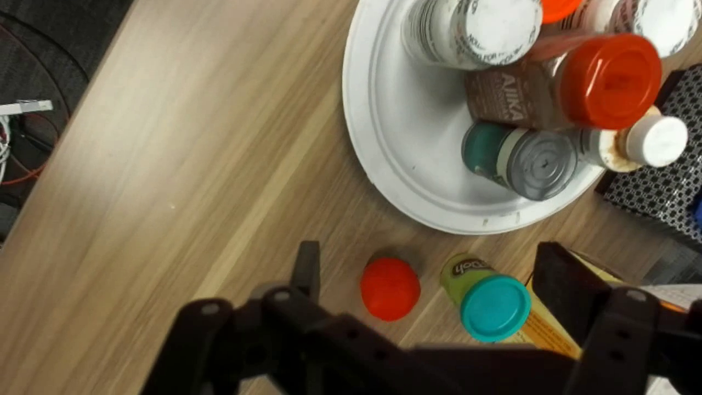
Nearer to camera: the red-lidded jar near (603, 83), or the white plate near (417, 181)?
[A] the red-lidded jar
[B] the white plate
A
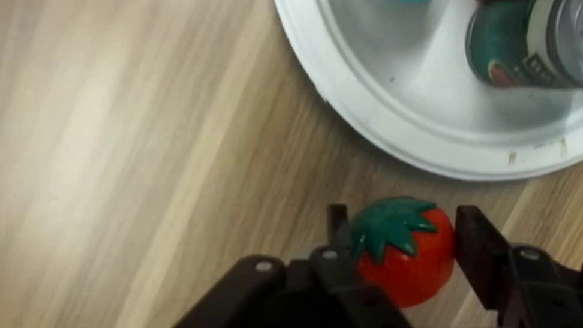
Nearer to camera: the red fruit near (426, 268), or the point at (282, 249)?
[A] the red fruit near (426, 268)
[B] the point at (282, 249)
A
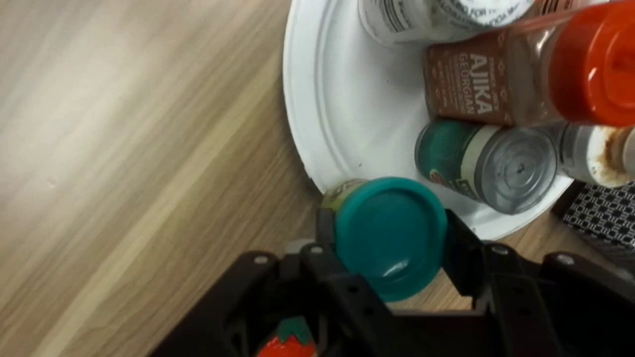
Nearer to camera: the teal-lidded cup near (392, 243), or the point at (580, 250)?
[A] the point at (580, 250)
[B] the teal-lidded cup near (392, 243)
B
